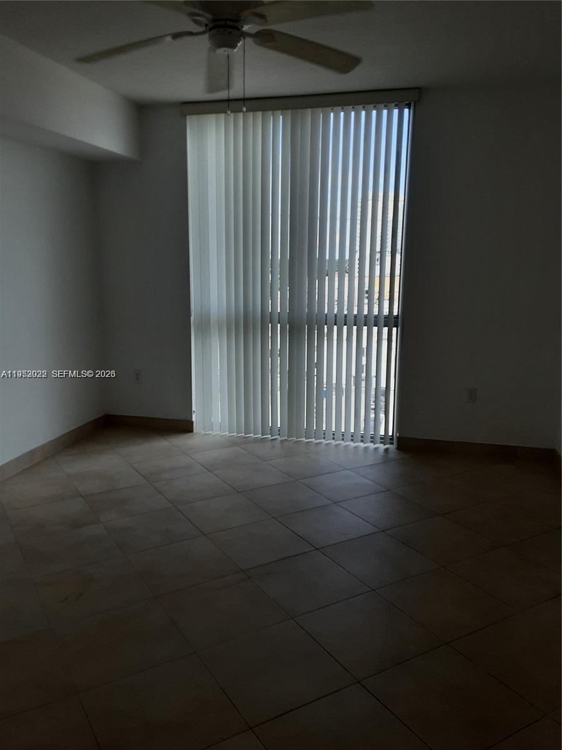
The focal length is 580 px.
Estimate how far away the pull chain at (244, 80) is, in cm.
248.6
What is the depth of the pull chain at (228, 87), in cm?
250.2
